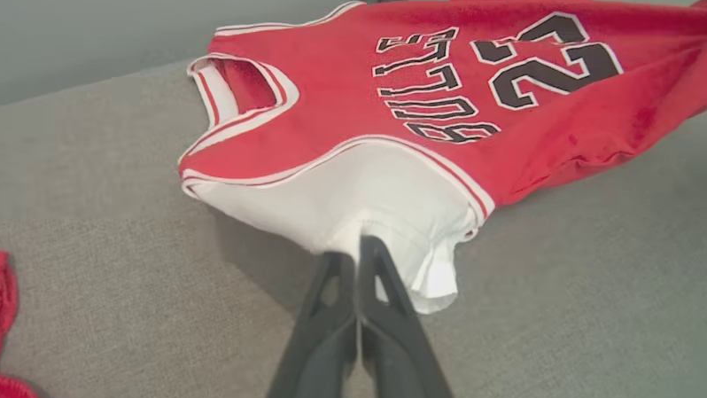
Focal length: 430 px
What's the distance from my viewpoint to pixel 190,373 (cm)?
24.3 cm
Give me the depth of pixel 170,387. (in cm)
23.9 cm
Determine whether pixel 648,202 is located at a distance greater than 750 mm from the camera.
No
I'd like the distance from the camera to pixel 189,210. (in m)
0.291 m
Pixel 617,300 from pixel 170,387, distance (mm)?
296 mm
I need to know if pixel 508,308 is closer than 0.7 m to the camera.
Yes
